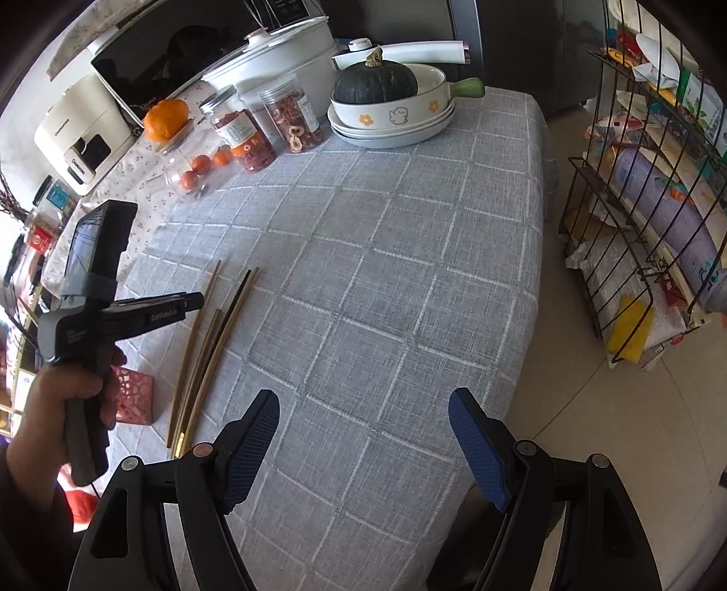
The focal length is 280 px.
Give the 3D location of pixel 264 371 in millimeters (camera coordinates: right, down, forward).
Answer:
(-93, 47, 244)

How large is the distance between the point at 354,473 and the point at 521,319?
17.9 cm

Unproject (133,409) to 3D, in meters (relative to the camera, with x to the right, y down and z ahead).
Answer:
(-0.281, 0.109, 0.240)

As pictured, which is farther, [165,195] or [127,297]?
[165,195]

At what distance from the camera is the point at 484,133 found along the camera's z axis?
278 mm

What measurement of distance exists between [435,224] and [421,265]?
47 millimetres

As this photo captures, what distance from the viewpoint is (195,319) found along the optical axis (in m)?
0.290

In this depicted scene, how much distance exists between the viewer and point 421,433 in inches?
7.54

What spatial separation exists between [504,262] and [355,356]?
0.152 m

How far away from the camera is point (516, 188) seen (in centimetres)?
23.9

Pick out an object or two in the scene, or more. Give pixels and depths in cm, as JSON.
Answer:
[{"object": "grey checked tablecloth", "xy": [386, 272], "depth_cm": 24.6}]

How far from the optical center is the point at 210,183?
0.404 metres

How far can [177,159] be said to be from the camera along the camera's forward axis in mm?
324

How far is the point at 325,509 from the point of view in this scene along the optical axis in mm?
186

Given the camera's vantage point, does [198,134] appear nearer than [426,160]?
No

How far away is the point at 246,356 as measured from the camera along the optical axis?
0.254 m

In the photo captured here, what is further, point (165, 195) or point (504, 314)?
point (165, 195)

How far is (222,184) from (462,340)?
43.7 cm
